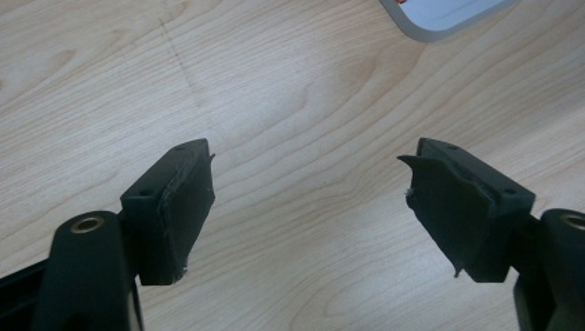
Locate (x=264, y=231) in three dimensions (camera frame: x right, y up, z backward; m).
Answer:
(-0.017, -0.039, -0.179)

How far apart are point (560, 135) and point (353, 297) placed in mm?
169

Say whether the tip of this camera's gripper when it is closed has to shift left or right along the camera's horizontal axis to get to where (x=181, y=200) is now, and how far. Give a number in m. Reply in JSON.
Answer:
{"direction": "left", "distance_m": 0.035}

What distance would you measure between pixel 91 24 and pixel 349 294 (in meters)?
0.248

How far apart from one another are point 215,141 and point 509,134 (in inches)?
7.45

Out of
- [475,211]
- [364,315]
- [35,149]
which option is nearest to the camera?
[475,211]

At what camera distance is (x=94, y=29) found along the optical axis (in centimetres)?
20.7

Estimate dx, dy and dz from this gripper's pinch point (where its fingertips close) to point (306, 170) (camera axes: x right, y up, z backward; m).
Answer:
(0.004, -0.007, -0.079)

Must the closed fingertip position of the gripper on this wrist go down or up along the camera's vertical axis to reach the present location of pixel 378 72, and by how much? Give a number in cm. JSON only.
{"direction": "up", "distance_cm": 5.8}

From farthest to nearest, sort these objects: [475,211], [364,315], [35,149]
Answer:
[35,149], [364,315], [475,211]

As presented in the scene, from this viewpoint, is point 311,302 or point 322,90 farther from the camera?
point 322,90

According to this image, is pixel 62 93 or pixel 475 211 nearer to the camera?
pixel 475 211

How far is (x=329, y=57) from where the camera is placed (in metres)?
0.203

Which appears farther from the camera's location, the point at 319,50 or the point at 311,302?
the point at 319,50

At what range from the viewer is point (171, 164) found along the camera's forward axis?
8.8 centimetres

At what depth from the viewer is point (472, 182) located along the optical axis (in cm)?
7.8

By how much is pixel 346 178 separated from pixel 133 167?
0.134 m

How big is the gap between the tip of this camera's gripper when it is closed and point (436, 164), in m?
0.043

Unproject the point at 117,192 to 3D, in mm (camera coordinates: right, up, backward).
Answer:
(-108, -16, -184)

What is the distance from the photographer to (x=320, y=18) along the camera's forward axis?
0.210 m

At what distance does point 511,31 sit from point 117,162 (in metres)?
0.280

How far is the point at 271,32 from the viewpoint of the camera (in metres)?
0.207

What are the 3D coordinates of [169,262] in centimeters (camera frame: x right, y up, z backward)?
(-3.2, -2.5, -7.7)

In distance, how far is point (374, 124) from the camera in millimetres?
193

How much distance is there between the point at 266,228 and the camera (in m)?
0.179

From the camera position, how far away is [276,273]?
0.174 metres

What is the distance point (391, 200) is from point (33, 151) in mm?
227
